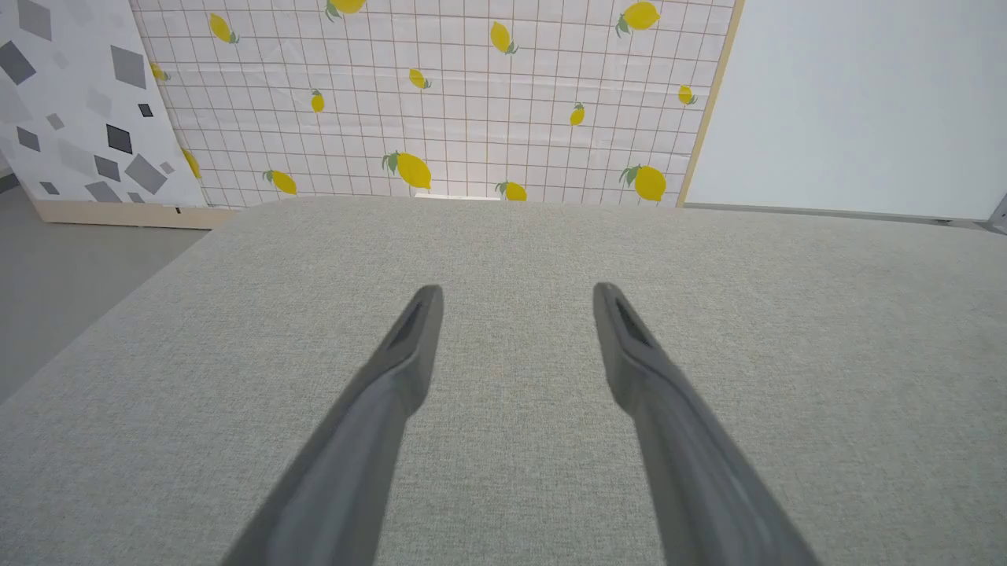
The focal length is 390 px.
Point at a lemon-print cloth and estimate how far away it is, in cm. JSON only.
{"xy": [529, 101], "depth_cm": 79.8}
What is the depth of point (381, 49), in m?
0.750
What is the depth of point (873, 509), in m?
0.176
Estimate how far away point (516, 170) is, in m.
0.882
